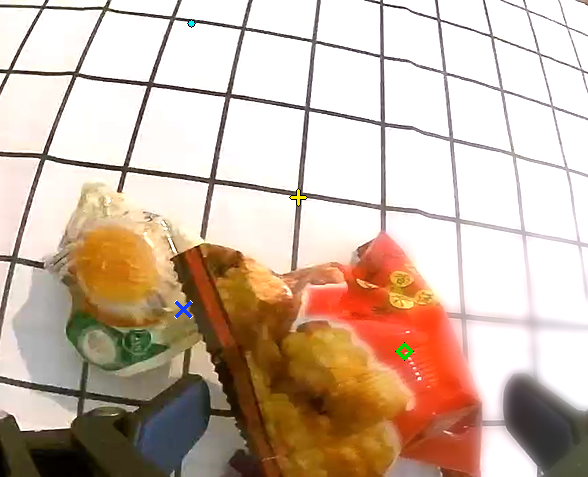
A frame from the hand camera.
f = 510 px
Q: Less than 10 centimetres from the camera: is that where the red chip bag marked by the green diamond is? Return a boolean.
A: False
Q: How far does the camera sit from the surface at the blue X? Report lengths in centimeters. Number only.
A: 15.6
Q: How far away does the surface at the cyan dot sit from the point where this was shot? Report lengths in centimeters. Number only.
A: 24.1
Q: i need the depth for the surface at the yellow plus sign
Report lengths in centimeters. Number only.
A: 21.4
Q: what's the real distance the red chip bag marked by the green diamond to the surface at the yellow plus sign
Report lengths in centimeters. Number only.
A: 9.9
